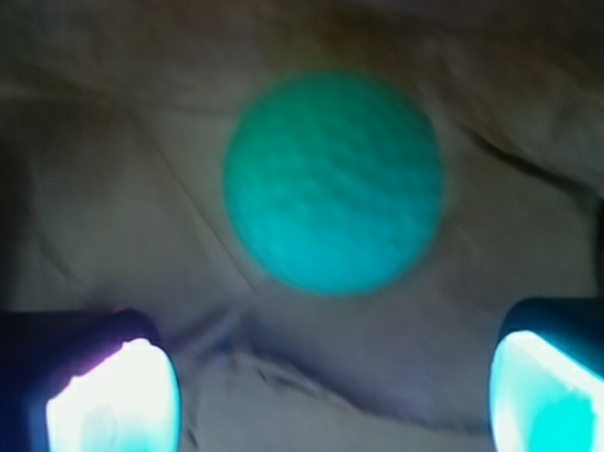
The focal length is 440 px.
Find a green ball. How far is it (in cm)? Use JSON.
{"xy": [334, 183], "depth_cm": 6.5}
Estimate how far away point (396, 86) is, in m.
0.095
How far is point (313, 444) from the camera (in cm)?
8.9
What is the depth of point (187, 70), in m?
0.096
